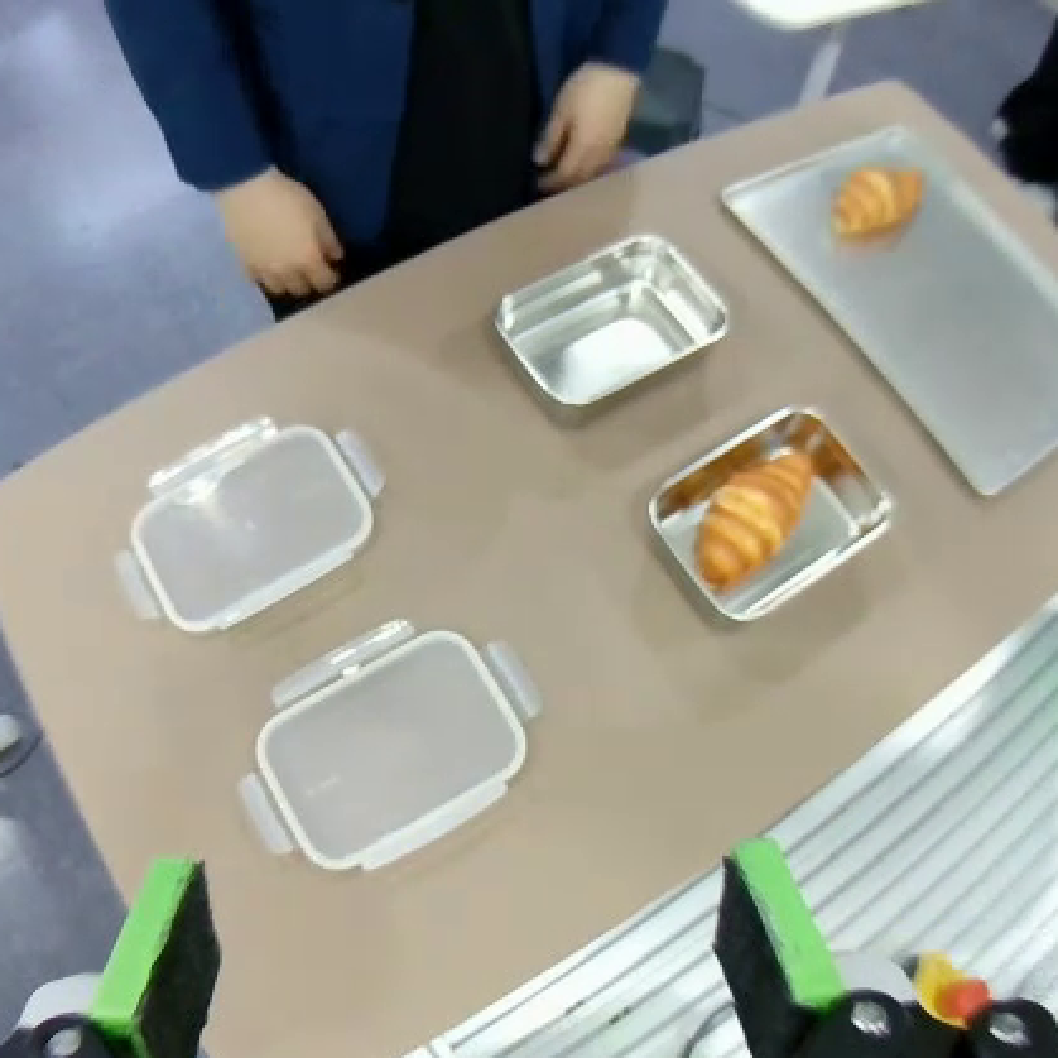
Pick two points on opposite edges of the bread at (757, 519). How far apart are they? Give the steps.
Real size ≈ 6.9 cm
Edges: (725, 482), (781, 547)
Size in pixels = √((781 − 725)² + (547 − 482)²) = 86 px
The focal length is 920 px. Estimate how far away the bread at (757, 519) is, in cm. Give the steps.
Distance = focal length × real size / size in pixels = 920 × 6.9 / 86 = 73.8 cm
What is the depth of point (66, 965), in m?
1.439
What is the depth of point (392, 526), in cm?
74.4
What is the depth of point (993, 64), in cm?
220.3
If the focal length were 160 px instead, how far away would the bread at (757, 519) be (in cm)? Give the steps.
Distance = focal length × real size / size in pixels = 160 × 6.9 / 86 = 12.8 cm
